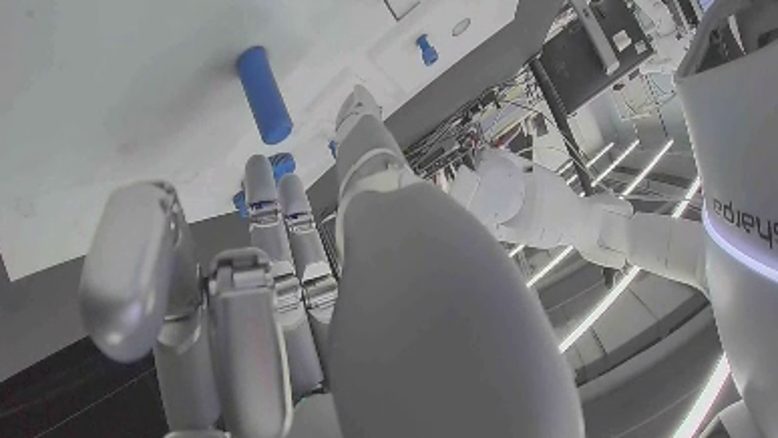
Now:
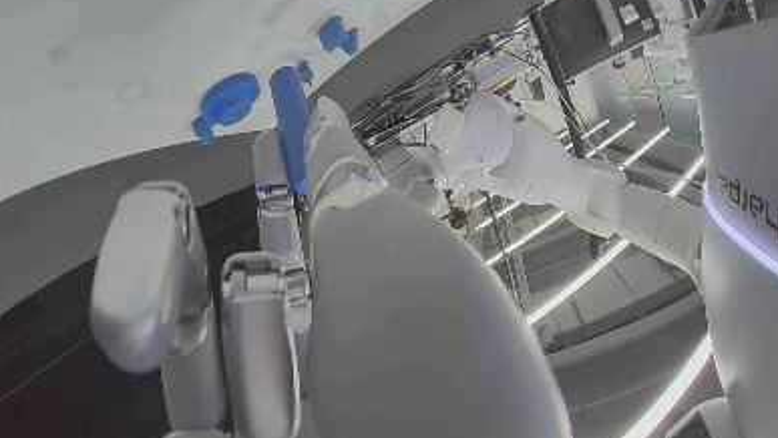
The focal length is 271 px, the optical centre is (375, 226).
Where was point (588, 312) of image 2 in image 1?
[609, 341]
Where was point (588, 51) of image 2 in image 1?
[586, 83]
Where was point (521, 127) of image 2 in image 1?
[531, 178]
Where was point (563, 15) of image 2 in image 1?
[560, 52]
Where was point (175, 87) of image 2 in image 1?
[222, 169]
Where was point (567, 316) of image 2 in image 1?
[589, 348]
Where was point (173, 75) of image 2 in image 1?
[222, 159]
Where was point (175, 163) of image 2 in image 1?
[214, 232]
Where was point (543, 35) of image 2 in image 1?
[543, 79]
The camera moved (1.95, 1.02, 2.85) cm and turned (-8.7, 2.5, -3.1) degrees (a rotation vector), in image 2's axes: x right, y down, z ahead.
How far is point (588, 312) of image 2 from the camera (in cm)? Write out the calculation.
Same point in image 1: (609, 341)
Lens distortion: too large to triangulate
Depth by eye ≈ 263.2 cm
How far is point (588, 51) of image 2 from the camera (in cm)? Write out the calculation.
Same point in image 1: (586, 83)
Lens distortion: too large to triangulate
Depth by eye ≈ 91.9 cm
